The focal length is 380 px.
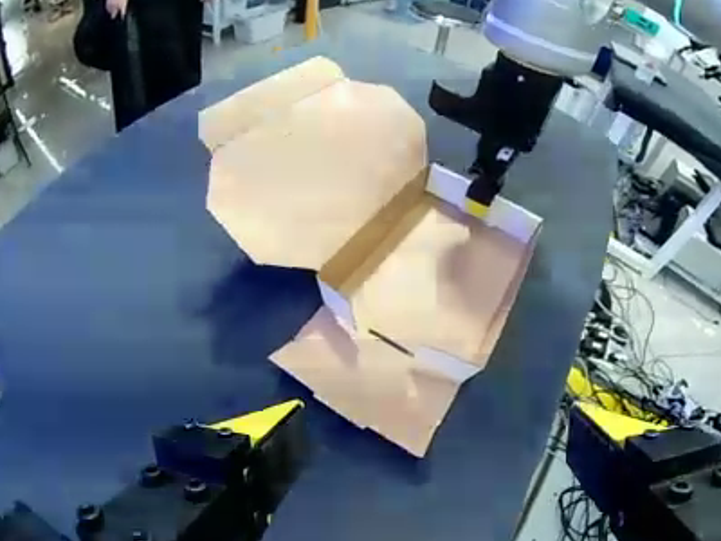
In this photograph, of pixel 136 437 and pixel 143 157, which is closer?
pixel 136 437

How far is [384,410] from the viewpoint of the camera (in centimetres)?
27.7

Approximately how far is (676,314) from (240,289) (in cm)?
183.7

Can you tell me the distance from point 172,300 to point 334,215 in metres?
0.172

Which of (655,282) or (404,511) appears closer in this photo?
(404,511)

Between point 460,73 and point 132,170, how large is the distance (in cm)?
62.8

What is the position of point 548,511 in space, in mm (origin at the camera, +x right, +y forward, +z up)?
(457, 761, -641)

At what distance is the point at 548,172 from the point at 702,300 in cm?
172.2

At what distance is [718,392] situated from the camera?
106.2 cm

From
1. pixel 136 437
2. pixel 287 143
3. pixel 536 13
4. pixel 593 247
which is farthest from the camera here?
pixel 593 247

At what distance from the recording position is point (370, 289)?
0.347 meters

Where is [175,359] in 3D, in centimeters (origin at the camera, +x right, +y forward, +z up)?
(-16.1, 29.3, -7.4)

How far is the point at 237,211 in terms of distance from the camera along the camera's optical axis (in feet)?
0.938

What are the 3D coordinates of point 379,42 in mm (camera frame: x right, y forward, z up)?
(20, 753, 513)

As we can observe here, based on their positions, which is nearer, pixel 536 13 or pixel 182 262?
pixel 536 13

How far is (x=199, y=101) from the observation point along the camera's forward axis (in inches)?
21.34

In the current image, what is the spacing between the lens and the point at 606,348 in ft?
3.737

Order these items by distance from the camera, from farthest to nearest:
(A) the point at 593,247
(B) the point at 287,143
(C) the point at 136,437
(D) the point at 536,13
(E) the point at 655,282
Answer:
1. (E) the point at 655,282
2. (A) the point at 593,247
3. (B) the point at 287,143
4. (C) the point at 136,437
5. (D) the point at 536,13

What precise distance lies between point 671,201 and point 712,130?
2.370ft

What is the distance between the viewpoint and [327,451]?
0.261 meters

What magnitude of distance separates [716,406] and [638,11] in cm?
394.8

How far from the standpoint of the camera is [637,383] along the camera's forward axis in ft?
3.550

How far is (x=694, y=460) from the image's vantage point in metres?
0.051
